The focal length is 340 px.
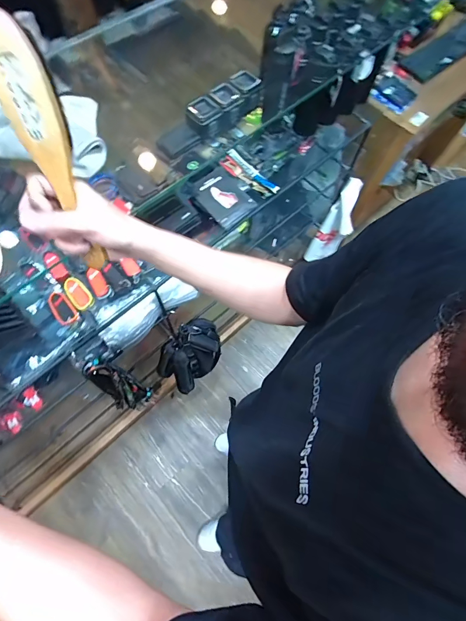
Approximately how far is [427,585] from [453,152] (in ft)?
7.84

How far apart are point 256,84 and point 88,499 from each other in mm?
1588

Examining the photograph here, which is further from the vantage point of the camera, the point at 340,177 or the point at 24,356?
the point at 340,177

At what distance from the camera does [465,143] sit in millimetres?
1956

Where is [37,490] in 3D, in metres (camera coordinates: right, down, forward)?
(-0.752, 0.691, 1.315)

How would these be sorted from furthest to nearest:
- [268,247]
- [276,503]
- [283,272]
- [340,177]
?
[268,247] > [340,177] > [283,272] > [276,503]

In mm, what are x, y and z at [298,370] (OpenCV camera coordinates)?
(70, 64, 369)

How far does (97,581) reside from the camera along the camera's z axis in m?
0.30

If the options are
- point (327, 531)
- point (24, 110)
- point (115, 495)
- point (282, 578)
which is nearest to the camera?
point (327, 531)

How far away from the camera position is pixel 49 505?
4.412ft

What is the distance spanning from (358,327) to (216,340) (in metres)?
0.81

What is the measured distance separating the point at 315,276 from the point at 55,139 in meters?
0.32

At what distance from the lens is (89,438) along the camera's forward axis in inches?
55.24

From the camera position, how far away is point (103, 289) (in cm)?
76.4

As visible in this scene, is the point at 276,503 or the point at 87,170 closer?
the point at 276,503

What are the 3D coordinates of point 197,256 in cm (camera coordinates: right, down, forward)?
(-4.7, -7.0, 44.6)

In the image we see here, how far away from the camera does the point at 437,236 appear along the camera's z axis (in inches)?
10.53

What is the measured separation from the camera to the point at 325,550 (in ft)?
0.70

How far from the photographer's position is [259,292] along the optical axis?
0.49 m

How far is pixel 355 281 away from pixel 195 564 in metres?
1.44

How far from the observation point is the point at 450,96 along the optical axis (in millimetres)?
1278

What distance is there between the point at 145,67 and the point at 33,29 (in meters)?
0.62

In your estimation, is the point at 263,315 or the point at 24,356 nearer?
the point at 263,315
